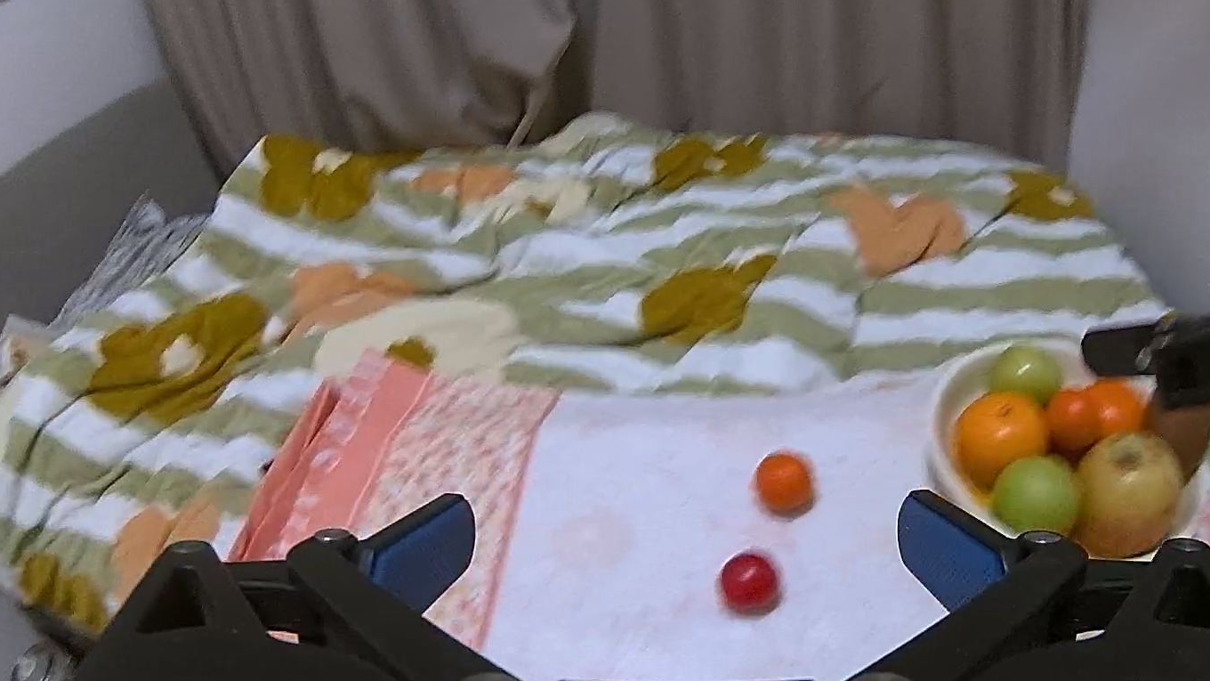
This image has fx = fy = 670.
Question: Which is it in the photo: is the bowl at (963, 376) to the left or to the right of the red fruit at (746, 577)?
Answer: right

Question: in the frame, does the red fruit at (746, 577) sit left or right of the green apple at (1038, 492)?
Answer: left

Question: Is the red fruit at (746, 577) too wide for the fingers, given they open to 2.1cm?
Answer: yep

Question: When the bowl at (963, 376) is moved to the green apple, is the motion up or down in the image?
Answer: down

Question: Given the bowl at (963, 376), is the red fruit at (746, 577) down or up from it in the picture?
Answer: down

